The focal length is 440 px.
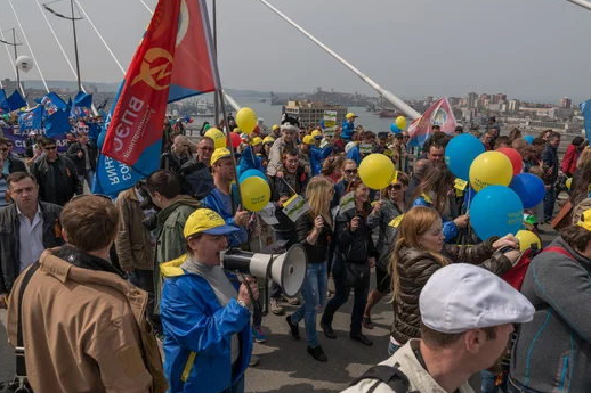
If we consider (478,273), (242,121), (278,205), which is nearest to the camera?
(478,273)

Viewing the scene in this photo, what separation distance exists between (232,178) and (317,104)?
31.2 metres

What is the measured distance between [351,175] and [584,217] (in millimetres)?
3588

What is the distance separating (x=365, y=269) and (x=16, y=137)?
14.8 meters

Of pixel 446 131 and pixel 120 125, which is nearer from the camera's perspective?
pixel 120 125

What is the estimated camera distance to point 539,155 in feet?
28.8

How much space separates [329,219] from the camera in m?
4.45

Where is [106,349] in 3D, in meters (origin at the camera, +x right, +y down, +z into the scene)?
(-0.77, 0.63, 1.83)

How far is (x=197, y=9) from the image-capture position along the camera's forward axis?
3.49 meters

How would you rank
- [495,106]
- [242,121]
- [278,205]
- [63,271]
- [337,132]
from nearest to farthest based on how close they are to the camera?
1. [63,271]
2. [278,205]
3. [242,121]
4. [337,132]
5. [495,106]

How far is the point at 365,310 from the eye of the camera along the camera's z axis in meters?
4.74

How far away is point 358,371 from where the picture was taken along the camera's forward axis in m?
4.11

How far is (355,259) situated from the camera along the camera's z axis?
4328 millimetres

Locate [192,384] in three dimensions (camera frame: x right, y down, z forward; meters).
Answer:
(-0.56, 1.02, 2.40)

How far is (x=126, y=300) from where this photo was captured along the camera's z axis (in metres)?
1.95

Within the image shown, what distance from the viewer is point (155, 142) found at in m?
3.46

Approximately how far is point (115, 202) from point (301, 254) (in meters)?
2.86

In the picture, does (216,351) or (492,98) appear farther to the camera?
(492,98)

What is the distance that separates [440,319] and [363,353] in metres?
3.34

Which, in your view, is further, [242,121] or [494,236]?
[242,121]

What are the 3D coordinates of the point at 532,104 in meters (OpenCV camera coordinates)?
(19.08, -7.45, 34.62)

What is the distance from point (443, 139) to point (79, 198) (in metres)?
5.42

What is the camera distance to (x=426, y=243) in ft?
9.26
